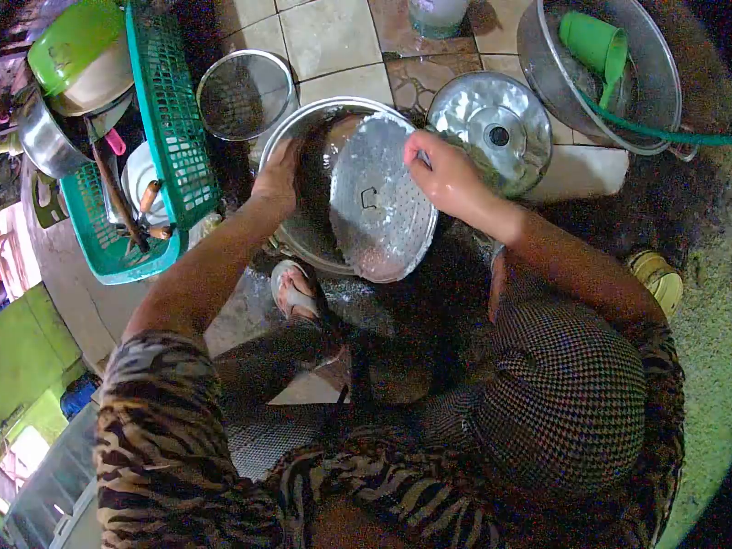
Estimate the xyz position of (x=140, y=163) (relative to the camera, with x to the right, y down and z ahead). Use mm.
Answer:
(-428, -214, 380)

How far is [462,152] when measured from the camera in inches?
11.43

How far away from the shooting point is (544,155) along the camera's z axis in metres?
0.445

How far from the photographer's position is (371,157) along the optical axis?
43.1 cm

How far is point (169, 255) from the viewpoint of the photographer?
0.377 m

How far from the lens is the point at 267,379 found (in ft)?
1.645

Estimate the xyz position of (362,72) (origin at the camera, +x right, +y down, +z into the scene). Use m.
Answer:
(0.000, -0.414, 0.472)

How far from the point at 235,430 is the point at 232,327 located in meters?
0.374

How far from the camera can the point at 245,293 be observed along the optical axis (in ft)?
2.219

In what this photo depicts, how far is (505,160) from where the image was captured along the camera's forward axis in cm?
46.8

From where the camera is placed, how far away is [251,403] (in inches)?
18.79

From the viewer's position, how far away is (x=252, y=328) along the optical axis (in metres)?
0.724

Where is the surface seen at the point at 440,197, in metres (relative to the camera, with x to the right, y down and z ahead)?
(0.088, -0.088, 0.312)
